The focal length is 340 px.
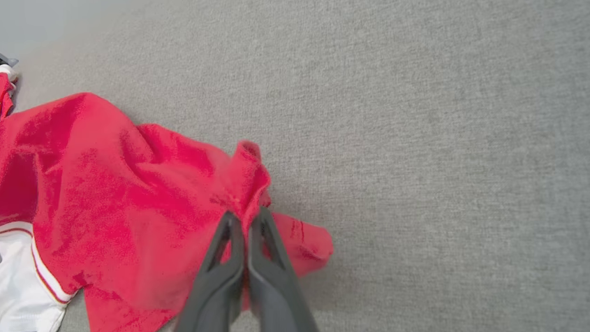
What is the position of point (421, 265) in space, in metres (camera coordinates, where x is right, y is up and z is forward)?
(0.063, -0.050, 0.181)

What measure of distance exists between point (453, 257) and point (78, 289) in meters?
0.271

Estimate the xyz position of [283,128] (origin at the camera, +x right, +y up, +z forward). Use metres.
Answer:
(-0.008, 0.026, 0.241)

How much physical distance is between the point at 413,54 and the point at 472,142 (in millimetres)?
70

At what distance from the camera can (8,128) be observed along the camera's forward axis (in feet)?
0.870

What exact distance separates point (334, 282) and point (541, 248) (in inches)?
3.79

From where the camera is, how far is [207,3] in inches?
13.81

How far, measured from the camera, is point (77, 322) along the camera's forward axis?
0.806 ft

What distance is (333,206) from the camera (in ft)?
0.679

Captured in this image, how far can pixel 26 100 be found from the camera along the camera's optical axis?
0.436 m

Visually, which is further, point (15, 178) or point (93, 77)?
point (93, 77)

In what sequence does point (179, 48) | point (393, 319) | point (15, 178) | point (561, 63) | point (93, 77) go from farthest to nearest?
point (93, 77), point (179, 48), point (15, 178), point (561, 63), point (393, 319)

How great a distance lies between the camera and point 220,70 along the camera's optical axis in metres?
0.290

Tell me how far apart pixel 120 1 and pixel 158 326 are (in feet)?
2.610

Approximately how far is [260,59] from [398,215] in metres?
0.163

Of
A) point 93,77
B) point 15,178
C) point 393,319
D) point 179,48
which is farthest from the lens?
point 93,77

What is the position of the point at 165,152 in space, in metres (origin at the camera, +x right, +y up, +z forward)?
(-0.100, 0.011, 0.255)

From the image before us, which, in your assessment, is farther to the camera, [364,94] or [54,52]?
[54,52]

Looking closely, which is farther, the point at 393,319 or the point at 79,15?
the point at 79,15

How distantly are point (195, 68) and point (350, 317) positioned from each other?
239 mm

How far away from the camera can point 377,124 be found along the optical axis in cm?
21.9

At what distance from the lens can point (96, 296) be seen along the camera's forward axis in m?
0.245

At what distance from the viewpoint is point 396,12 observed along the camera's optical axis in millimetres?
251
